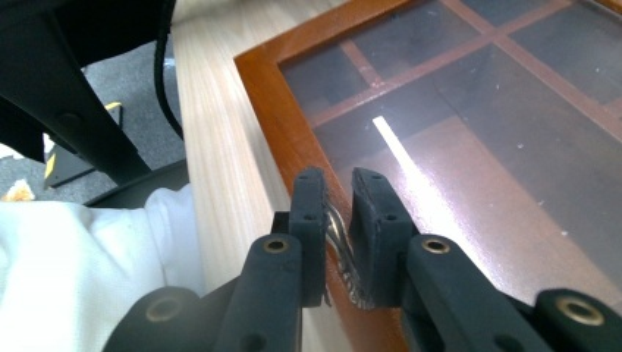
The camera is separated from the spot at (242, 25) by 31.5 cm.
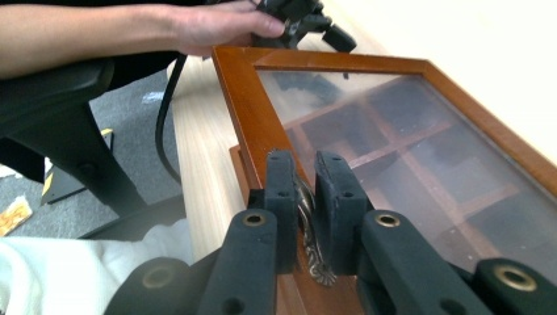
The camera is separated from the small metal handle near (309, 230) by 10.3 cm.
